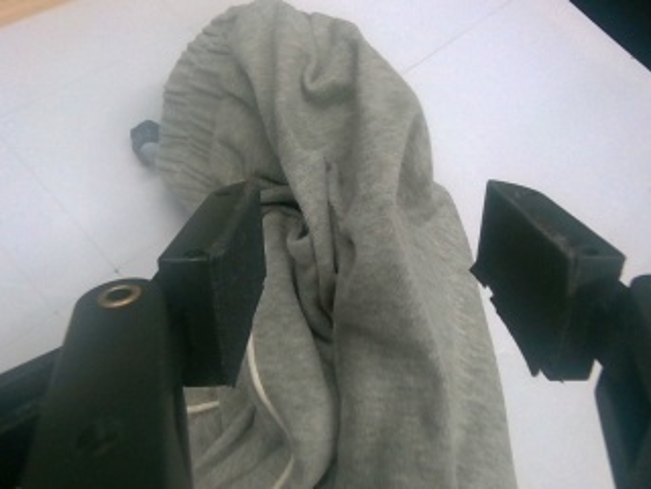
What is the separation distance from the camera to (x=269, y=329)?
0.514 ft

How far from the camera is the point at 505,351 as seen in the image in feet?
0.767

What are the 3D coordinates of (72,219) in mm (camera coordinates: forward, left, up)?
(219, 122, 12)

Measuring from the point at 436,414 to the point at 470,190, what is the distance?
17.1cm

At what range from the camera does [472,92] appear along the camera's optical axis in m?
0.300

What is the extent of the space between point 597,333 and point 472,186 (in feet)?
0.671

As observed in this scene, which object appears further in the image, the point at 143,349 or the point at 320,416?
the point at 320,416

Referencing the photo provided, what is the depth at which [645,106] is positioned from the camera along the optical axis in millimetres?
323

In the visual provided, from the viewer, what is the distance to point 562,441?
8.72 inches

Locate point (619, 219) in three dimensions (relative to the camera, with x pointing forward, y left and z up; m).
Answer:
(0.281, -0.195, 0.017)

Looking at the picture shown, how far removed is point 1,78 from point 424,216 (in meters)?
0.232

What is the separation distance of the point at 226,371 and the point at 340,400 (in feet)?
0.259

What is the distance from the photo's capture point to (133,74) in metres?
0.256

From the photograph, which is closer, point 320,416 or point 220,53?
point 320,416

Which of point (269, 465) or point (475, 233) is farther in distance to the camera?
point (475, 233)

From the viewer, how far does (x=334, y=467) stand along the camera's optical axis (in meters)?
0.154

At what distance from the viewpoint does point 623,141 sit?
0.307 m

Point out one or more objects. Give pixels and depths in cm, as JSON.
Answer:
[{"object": "white drawstring", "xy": [265, 398], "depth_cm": 15.1}, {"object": "cloth", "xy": [367, 276], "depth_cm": 13.5}]
